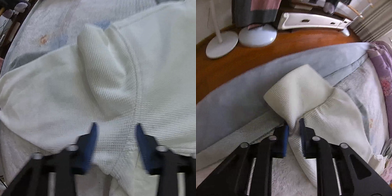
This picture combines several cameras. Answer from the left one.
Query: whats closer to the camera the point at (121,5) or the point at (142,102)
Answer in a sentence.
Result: Of the point at (121,5) and the point at (142,102), the lower depth value goes to the point at (142,102).
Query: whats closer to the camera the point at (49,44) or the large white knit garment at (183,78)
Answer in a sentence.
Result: Of the point at (49,44) and the large white knit garment at (183,78), the lower depth value goes to the large white knit garment at (183,78).
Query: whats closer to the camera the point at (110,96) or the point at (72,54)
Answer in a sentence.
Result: Of the point at (110,96) and the point at (72,54), the lower depth value goes to the point at (110,96).
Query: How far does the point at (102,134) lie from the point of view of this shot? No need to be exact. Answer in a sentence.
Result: In camera coordinates, the point at (102,134) has a depth of 0.18 metres.
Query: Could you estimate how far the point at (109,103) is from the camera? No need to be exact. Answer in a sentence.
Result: The point at (109,103) appears at a camera distance of 0.18 metres.
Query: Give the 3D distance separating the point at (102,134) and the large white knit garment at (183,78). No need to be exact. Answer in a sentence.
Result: The straight-line distance between the point at (102,134) and the large white knit garment at (183,78) is 0.16 metres.
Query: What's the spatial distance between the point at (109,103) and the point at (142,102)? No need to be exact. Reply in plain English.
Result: Straight-line distance, the point at (109,103) to the point at (142,102): 0.05 metres.
